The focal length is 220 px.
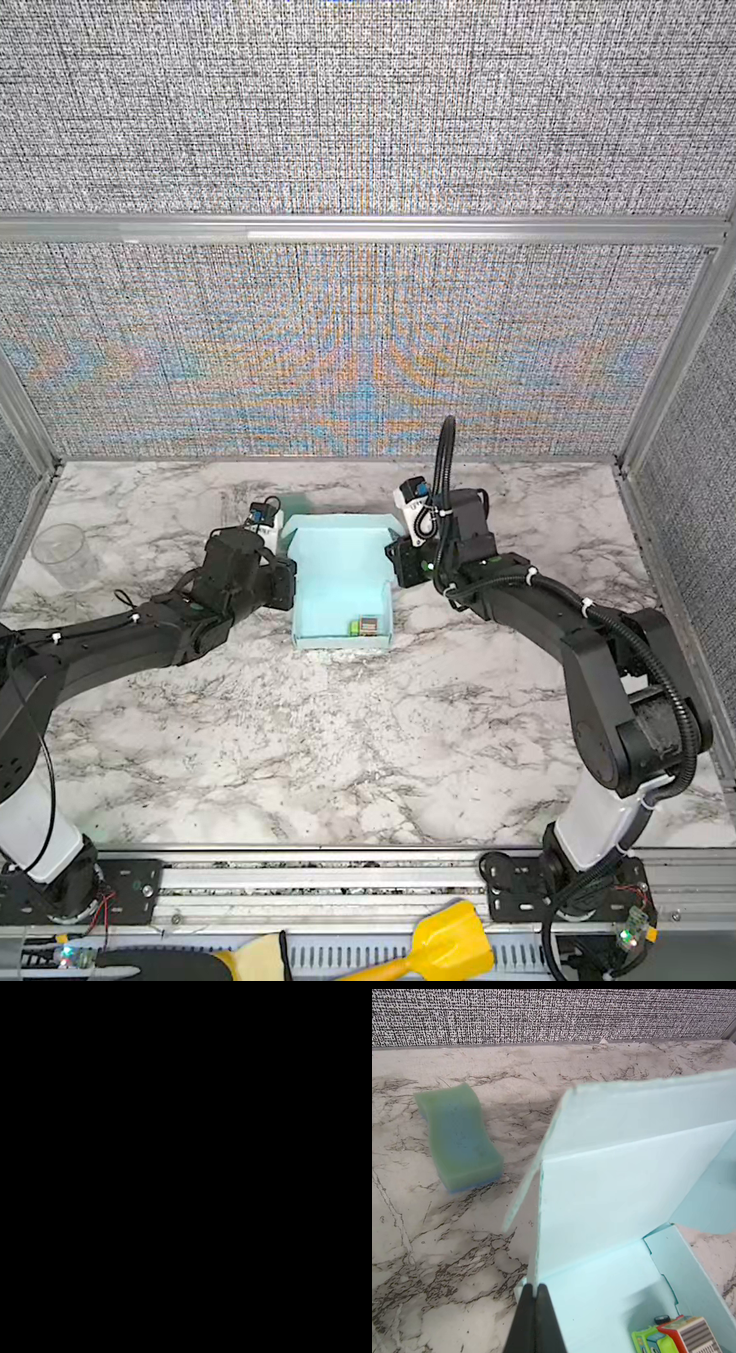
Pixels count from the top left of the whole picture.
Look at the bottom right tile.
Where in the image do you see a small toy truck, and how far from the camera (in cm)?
[680, 1340], 16.8 cm

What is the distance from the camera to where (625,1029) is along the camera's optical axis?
46.2 cm

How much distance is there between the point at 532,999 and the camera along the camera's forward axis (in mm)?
350

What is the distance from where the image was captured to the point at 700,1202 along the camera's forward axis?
18.3 centimetres

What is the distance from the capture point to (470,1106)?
23.1cm

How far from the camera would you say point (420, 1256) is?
18.1 cm

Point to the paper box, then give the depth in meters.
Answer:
(616, 1193), 0.135 meters

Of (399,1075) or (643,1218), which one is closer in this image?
(643,1218)

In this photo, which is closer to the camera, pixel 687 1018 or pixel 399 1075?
pixel 399 1075

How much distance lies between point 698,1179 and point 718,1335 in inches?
4.87

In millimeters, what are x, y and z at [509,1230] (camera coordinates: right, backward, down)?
(-44, -212, 56)

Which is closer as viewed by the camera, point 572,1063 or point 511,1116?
point 511,1116

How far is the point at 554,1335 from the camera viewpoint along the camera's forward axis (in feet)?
0.217

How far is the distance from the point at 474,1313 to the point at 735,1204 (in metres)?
0.212

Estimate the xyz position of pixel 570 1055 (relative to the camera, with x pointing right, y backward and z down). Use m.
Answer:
(0.028, -0.374, -0.181)

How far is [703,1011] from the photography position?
50.9cm

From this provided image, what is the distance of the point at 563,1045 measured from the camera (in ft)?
1.263

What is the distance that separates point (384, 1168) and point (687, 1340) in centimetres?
29.9

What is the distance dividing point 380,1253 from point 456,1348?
98 mm
